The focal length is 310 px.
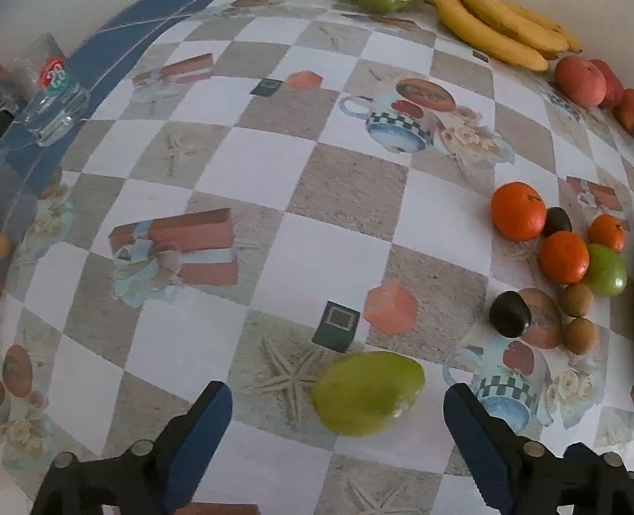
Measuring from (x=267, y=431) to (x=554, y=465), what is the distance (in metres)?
0.138

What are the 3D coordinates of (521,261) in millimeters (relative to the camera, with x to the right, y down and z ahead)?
(141, -2, 181)

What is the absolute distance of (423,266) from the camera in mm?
178

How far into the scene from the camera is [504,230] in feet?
0.573

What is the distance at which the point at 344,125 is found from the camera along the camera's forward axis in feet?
0.716

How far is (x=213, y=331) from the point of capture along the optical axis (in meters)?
0.165

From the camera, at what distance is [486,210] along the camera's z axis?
0.636 feet

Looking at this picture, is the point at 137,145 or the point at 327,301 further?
the point at 137,145

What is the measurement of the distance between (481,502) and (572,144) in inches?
13.36

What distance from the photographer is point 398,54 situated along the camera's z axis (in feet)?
0.838

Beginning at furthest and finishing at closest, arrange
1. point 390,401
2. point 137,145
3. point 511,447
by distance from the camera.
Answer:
point 137,145, point 390,401, point 511,447

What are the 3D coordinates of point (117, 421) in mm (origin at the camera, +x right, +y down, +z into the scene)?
(-128, 96, 143)

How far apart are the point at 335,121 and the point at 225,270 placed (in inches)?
5.39

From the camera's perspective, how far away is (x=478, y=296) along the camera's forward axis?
172 mm

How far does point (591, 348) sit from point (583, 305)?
0.102ft

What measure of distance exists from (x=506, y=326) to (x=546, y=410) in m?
0.073

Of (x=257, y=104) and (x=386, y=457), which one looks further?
(x=257, y=104)

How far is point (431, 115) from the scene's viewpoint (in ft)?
0.740

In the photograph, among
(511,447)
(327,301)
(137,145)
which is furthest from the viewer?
(137,145)

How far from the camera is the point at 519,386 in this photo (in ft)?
0.489

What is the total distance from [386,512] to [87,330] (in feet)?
0.728

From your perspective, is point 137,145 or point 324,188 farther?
point 137,145

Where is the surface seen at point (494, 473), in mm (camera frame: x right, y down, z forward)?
(50, 59, 59)
